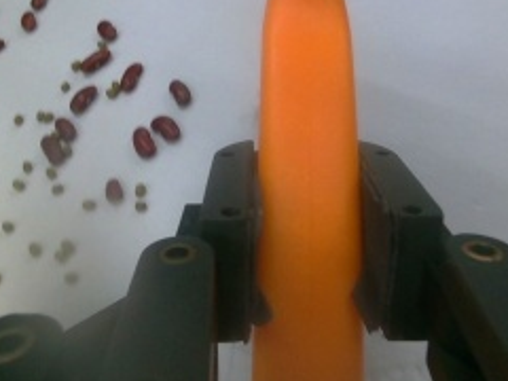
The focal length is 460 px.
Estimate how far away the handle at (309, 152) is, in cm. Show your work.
Real size ≈ 2.0 cm
Edges: (259, 152), (358, 152)
Size in pixels = 358 - 259 = 99 px
Depth = focal length × real size / size in pixels = 460 × 2.0 / 99 = 9.3 cm
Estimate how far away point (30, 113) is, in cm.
22.6
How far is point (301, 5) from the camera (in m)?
0.10
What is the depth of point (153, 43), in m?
0.24
